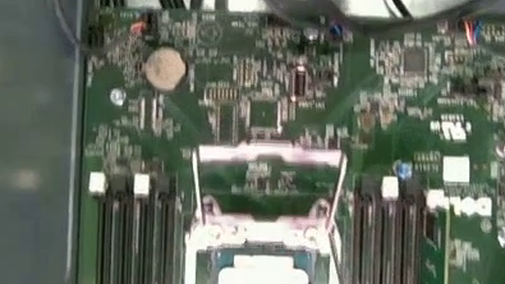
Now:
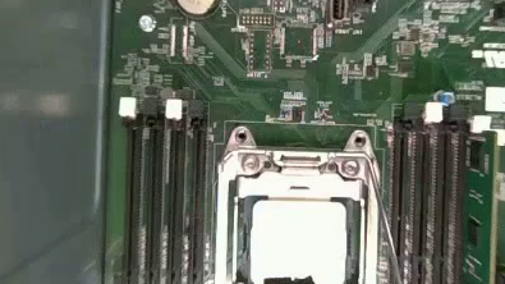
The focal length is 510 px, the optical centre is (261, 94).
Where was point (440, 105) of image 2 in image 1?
[397, 180]
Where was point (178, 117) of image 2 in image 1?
[145, 192]
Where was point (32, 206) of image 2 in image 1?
out of view
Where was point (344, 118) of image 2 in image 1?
[307, 187]
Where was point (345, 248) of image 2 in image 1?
out of view
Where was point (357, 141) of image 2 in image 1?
[319, 209]
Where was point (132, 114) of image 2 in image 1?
[101, 189]
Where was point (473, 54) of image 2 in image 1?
[431, 126]
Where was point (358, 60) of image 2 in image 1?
[320, 132]
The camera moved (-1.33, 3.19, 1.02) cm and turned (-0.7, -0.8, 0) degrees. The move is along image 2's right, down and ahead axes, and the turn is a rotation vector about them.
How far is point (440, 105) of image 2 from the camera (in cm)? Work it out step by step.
In image 1: (397, 180)
Lens distortion: small
Corrected for the turn = (397, 180) rotated by (0.7, 0.8, 0) degrees = (404, 174)
Shift in y = 174 - 105 = 69 px
Pixels from centre = 174 - 94 = 80 px
Depth = (focal length * move down - pixels from centre * move ahead) / shift = (510 * 3.19 - 80 * 1.02) / 69 = (1626.9 - 81.6) / 69 = 1545.3 / 69 = 22.4 cm
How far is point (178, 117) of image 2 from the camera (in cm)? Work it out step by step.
In image 1: (145, 192)
Lens distortion: small
Corrected for the turn = (145, 192) rotated by (0.7, 0.8, 0) degrees = (153, 185)
Shift in y = 185 - 117 = 68 px
Pixels from centre = 185 - 94 = 91 px
Depth = (focal length * move down - pixels from centre * move ahead) / shift = (510 * 3.19 - 91 * 1.02) / 68 = (1626.9 - 92.82) / 68 = 1534.08 / 68 = 22.6 cm
